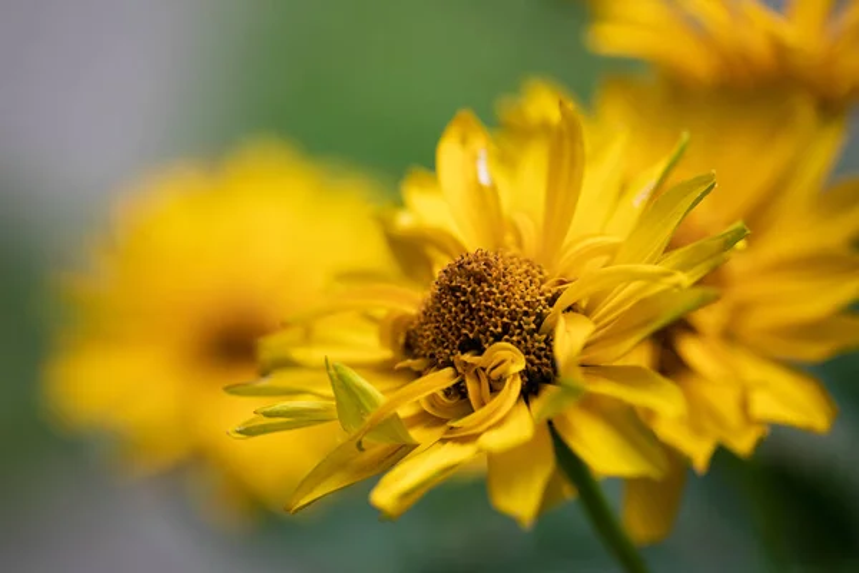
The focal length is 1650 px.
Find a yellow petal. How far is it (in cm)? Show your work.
Position in the image: (561, 184)
Edges: (550, 268), (571, 108)
Size in pixels = sqrt((571 - 550)**2 + (268 - 108)**2) = 161 px
True size ~ 2.0 cm
Depth = focal length * true size / size in pixels = 1650 * 2.0 / 161 = 20.5 cm
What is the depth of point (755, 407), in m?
0.202
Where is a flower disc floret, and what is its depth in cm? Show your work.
Position in the image: (486, 313)
Edges: (415, 320), (550, 307)
Size in pixels = sqrt((550 - 415)**2 + (320 - 307)**2) = 136 px
True size ~ 1.6 cm
Depth = focal length * true size / size in pixels = 1650 * 1.6 / 136 = 19.4 cm
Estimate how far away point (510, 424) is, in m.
0.186
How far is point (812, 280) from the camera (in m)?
0.217
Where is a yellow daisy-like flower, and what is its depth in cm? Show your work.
Position in the image: (504, 321)
Edges: (289, 506), (710, 175)
Size in pixels = sqrt((710 - 289)**2 + (506 - 175)**2) = 536 px
True size ~ 6.4 cm
Depth = focal length * true size / size in pixels = 1650 * 6.4 / 536 = 19.7 cm
